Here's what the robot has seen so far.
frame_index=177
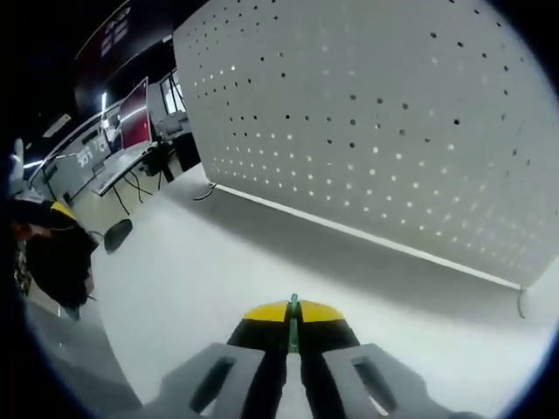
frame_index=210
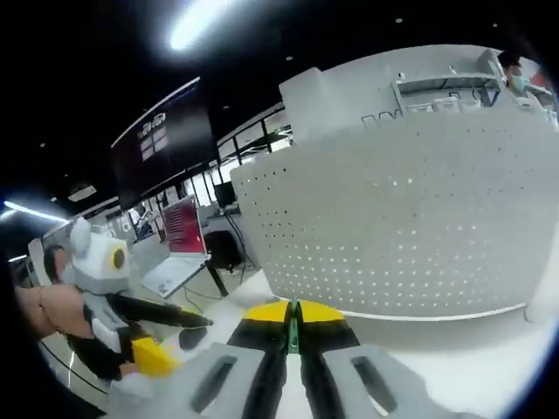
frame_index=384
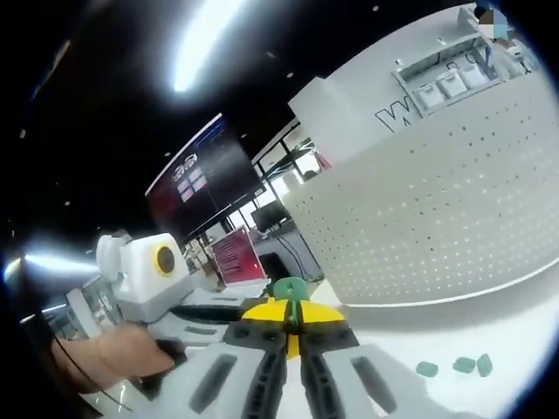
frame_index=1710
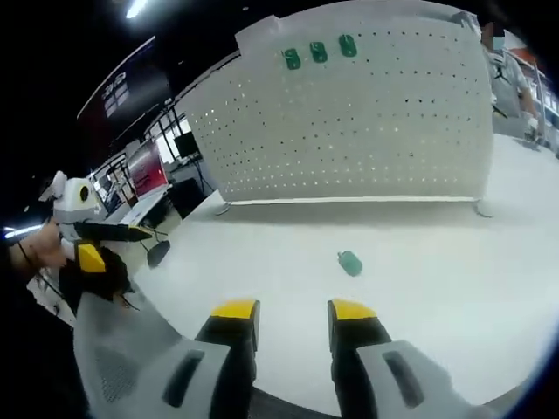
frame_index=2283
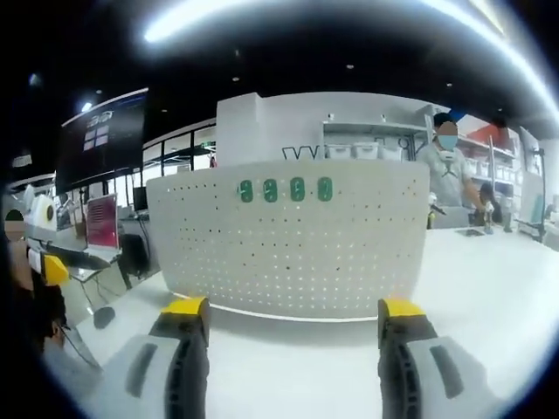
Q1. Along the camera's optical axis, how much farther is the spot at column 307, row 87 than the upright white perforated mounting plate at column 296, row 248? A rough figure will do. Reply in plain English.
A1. Looks like 81 inches.

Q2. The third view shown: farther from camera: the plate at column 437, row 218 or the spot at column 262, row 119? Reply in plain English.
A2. It would be the spot at column 262, row 119.

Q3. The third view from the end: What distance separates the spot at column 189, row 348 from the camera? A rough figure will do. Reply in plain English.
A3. The camera is 3 inches from the spot at column 189, row 348.

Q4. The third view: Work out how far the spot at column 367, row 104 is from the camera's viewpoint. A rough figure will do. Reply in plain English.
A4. It's about 86 inches away.

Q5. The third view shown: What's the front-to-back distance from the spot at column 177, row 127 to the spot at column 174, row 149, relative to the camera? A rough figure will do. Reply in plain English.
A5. 13 inches, approximately.

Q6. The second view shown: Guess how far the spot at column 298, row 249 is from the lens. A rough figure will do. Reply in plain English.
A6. The camera is 15 inches from the spot at column 298, row 249.

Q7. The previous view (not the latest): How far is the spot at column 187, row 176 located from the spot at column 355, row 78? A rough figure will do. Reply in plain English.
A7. Approximately 113 inches.

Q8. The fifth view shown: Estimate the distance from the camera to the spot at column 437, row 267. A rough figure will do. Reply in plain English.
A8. The spot at column 437, row 267 sits about 22 inches away.

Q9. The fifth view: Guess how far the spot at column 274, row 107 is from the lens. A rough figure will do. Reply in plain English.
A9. It's about 106 inches away.

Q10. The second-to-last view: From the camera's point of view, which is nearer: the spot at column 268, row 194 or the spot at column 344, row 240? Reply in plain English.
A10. Pretty sure it's the spot at column 344, row 240.

